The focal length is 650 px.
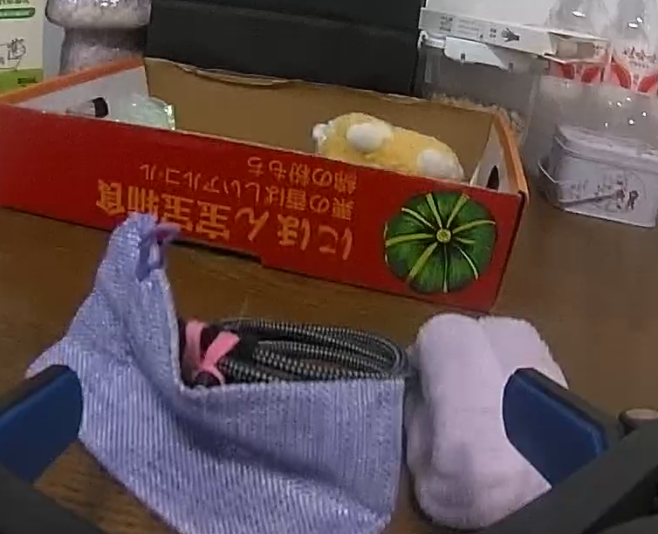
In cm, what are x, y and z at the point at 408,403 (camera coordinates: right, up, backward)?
(3.0, -5.1, -23.8)

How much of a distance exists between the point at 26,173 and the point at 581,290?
1.185 ft

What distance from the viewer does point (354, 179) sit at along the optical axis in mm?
331

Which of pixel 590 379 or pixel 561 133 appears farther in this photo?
pixel 561 133

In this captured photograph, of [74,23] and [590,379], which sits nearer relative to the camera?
[590,379]

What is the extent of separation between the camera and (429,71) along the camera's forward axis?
1.821ft

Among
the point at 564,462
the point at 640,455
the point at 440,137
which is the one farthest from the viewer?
the point at 440,137

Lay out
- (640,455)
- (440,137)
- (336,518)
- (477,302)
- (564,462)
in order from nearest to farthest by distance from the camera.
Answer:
(640,455) → (564,462) → (336,518) → (477,302) → (440,137)

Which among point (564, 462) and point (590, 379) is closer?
point (564, 462)

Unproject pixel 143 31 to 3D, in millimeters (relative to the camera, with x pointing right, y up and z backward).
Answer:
(-183, 232, -596)

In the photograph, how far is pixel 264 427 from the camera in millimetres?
188

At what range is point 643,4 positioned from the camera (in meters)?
0.56

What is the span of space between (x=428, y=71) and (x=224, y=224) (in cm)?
28.8

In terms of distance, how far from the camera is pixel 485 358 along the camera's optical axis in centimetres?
22.6

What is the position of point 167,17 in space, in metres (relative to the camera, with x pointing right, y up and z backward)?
(-0.151, 0.234, -0.565)

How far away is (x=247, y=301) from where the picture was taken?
0.33m

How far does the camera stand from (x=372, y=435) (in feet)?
0.63

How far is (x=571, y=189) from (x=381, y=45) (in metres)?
0.21

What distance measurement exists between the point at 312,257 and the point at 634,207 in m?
0.33

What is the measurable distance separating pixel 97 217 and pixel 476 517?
28.2 centimetres

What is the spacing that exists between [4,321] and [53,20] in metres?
0.42

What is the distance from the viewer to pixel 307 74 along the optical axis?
0.56 metres

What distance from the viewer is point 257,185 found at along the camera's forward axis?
34.3 cm
